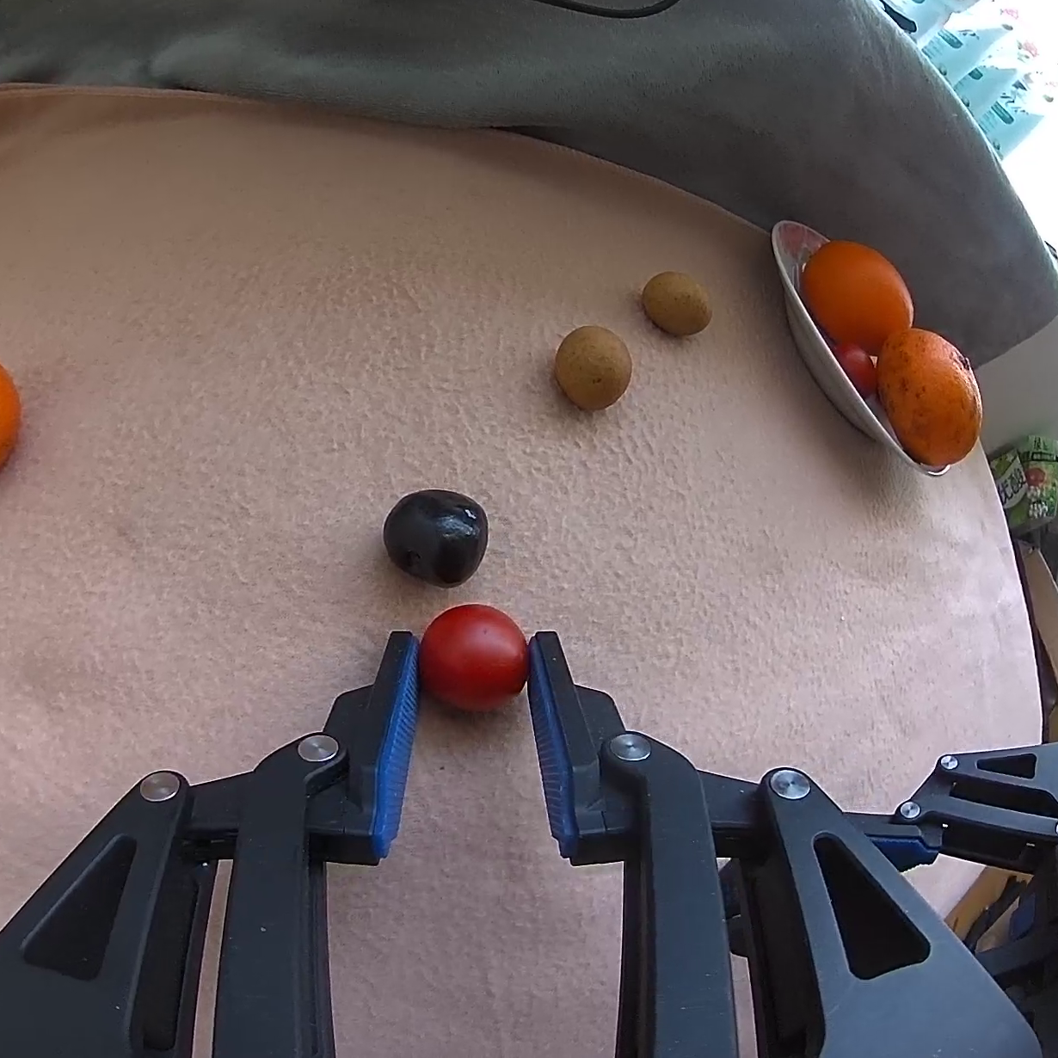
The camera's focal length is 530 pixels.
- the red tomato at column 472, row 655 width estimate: 0.9 in
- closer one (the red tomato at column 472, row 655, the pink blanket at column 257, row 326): the red tomato
